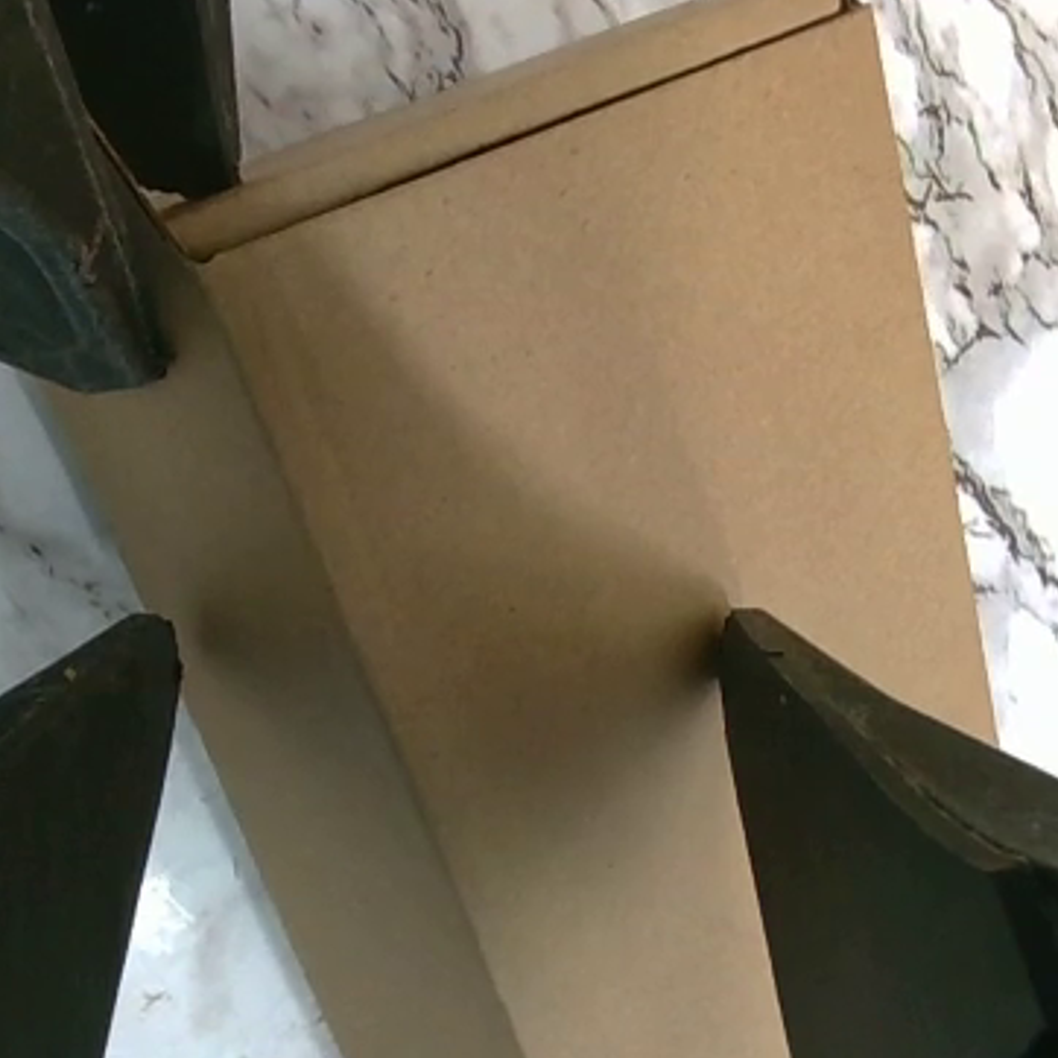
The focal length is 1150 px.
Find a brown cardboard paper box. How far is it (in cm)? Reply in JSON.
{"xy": [553, 372], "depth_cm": 12.7}
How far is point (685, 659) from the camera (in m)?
0.144
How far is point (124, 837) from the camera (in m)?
0.129
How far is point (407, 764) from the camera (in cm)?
12.7
